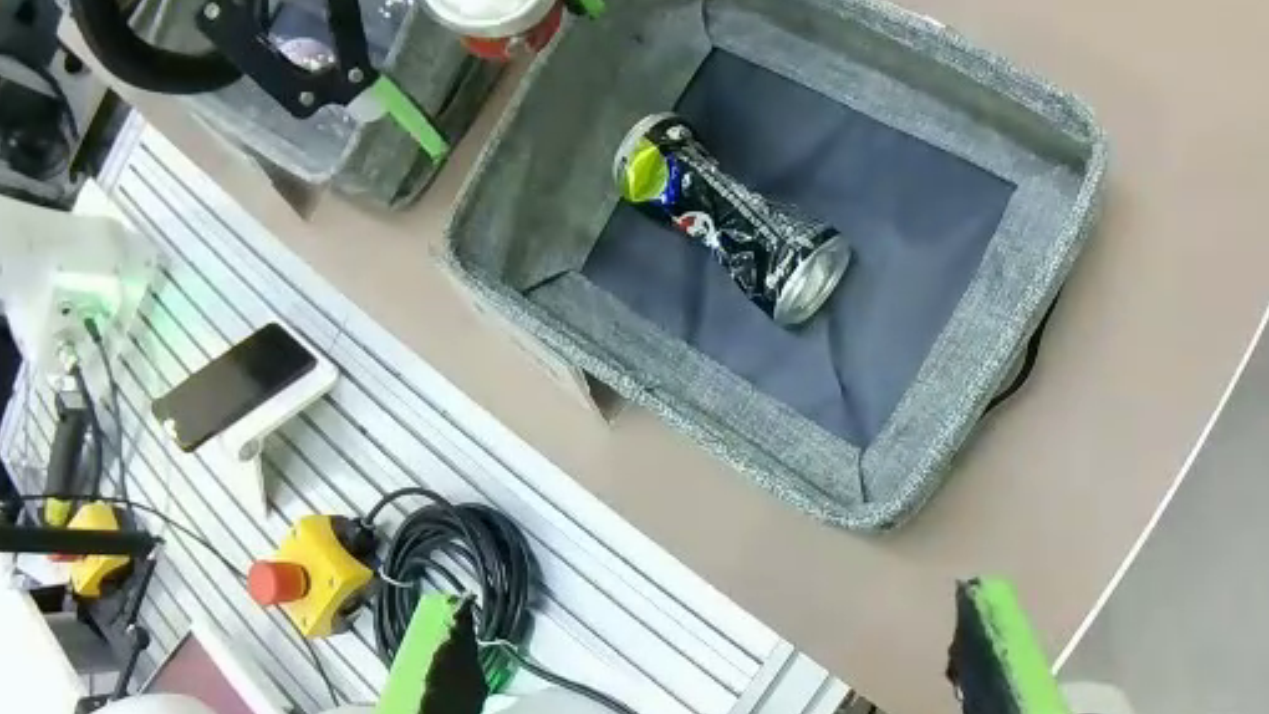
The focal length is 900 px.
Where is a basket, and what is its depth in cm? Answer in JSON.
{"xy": [974, 409], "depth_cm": 37.1}
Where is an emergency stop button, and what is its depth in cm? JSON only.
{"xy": [297, 583], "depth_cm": 66.2}
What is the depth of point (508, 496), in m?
0.687
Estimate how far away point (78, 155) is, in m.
2.062
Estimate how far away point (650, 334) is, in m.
0.507
